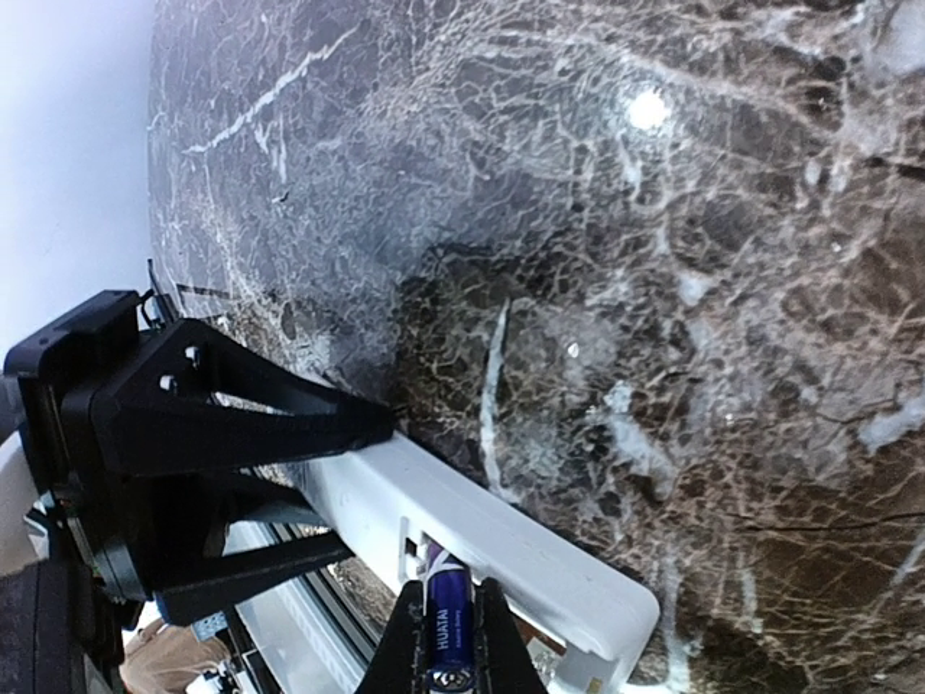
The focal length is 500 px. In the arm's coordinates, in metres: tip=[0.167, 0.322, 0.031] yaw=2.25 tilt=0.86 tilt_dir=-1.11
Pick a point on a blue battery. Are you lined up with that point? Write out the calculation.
Blue battery: pixel (451, 668)
Going straight down, the gripper lands at: (450, 599)
Gap right in the picture ≈ 0.015 m
Gap up in the picture ≈ 0.001 m
Picture right, in the arm's axes = (cos(yaw), sin(yaw)) = (cos(2.25), sin(2.25)) = (-0.628, 0.778)
Picture up, in the arm's axes = (-sin(yaw), cos(yaw)) = (-0.778, -0.628)
Move = gap right * picture right + gap up * picture up = 0.015 * (-0.628, 0.778) + 0.001 * (-0.778, -0.628) = (-0.010, 0.011) m
Goal = tip + move = (0.167, 0.322) + (-0.010, 0.011) = (0.157, 0.333) m
Length of the move = sqrt((-0.010)^2 + 0.011^2) = 0.015 m
Lined up (within 0.02 m)? 0.015 < 0.02, so yes
